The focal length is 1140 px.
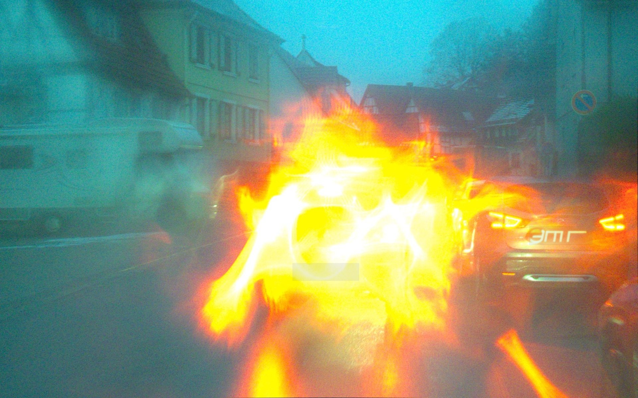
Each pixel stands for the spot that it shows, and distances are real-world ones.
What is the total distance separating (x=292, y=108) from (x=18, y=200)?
1586 inches

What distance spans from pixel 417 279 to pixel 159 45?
3188 centimetres

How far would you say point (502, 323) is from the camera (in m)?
13.1

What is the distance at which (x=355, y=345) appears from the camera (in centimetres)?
1167

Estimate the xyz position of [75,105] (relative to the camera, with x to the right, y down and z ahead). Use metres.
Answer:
(-7.51, -2.77, 35.48)

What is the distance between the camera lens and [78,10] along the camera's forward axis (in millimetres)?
36591

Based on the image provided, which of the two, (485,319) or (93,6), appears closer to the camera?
(485,319)

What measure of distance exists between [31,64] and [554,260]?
85.3ft

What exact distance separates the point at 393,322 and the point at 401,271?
0.53m

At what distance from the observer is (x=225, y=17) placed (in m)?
44.6

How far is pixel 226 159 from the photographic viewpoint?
45.7 metres

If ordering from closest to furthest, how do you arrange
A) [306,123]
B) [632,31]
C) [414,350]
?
[414,350] < [632,31] < [306,123]

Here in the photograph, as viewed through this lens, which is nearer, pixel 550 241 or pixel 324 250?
pixel 324 250

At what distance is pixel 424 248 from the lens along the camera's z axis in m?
11.9

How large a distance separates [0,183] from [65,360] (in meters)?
21.7

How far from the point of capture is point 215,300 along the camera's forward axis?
12.0m

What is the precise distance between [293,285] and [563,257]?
3.32 meters

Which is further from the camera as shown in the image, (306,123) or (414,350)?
(306,123)

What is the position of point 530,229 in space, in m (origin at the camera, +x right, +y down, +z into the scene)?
(2.47, 0.39, 13.14)

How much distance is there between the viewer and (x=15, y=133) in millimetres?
29784

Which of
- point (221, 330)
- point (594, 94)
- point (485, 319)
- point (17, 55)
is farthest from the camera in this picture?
point (17, 55)

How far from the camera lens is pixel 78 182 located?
29.6m

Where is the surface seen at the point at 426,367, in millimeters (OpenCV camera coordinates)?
(903, 1417, 9408)
